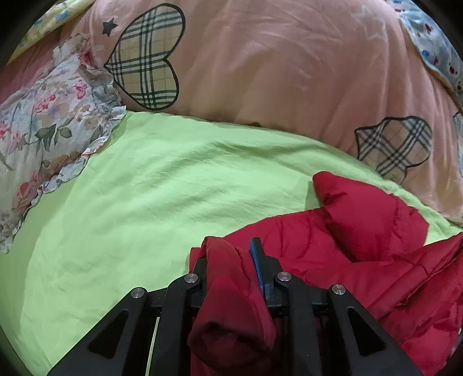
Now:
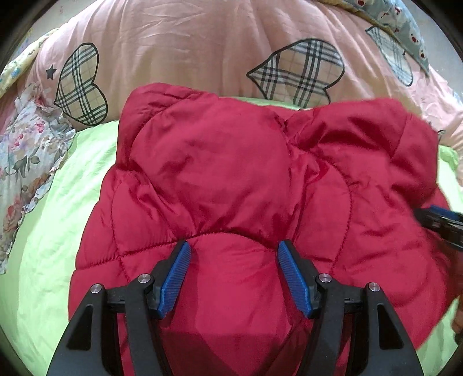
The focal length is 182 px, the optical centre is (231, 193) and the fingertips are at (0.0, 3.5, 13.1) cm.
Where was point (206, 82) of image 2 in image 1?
[312, 120]
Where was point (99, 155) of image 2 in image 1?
[160, 163]
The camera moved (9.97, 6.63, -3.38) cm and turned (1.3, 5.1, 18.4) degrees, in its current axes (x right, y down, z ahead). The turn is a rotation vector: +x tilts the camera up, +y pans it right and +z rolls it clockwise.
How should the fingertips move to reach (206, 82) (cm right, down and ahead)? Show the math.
Match in image 1: (312, 120)
Lens distortion: too large to triangulate
Estimated depth ≈ 26.6 cm
Right of the camera ≈ -4.3 cm
Down from the camera ≈ -18.8 cm
From the fingertips = (right, down, depth) - fingertips = (-4.3, -18.8, 26.6) - (0.0, 3.5, 13.1) = (-4.3, -22.3, 13.5) cm
Would the fingertips close on that exact spot? no
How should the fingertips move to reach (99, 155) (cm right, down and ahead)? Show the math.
Match in image 1: (160, 163)
Lens distortion: too large to triangulate
Estimated depth ≈ 24.1 cm
Right of the camera ≈ -22.3 cm
Down from the camera ≈ -6.3 cm
From the fingertips = (right, down, depth) - fingertips = (-22.3, -6.3, 24.1) - (0.0, 3.5, 13.1) = (-22.3, -9.8, 11.0) cm
Would the fingertips close on that exact spot? no
